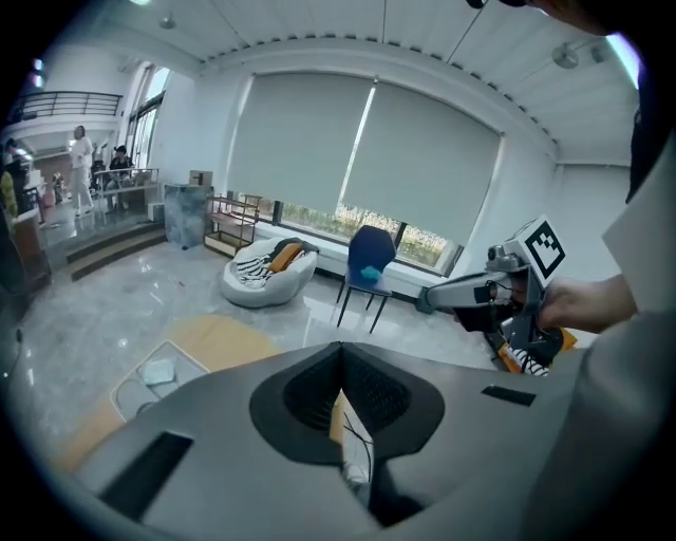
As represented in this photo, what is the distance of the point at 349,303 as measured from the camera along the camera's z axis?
1721 mm

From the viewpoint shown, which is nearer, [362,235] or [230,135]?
[362,235]

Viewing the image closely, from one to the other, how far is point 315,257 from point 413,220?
131.9cm

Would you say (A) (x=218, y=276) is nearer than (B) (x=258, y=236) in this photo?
Yes

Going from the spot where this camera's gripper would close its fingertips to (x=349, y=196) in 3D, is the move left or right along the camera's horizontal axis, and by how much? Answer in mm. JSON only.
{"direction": "right", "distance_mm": 121}

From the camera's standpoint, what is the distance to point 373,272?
136.8 cm

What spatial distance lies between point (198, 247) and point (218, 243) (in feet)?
1.339

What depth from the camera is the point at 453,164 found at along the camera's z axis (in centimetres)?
154.7

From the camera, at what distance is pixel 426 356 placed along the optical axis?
124.5cm

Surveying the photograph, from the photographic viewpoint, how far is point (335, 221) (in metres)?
2.191

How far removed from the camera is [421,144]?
1528 mm

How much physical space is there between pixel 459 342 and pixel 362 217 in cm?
199.4

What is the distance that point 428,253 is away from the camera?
2135 mm

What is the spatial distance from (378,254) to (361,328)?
2.336 feet

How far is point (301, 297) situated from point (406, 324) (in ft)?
3.820

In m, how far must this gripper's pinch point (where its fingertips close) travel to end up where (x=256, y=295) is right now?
1.226

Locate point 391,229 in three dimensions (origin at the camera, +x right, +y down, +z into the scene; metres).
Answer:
(0.718, -0.499, 2.094)

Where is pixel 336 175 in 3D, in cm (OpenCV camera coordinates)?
(-2.9, -111.7, 181.8)

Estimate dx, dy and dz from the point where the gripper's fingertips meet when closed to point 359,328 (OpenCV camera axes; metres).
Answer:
(0.185, 0.518, 1.301)

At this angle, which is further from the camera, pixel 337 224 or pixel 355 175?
pixel 337 224

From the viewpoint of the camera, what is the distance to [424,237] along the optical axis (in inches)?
80.84

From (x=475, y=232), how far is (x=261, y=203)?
10.328ft

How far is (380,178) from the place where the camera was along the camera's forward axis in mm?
1761

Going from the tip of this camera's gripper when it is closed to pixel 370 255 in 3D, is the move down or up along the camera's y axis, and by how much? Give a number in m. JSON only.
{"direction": "up", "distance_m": 0.158}

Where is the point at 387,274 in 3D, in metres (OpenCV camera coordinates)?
(0.608, 0.099, 1.958)
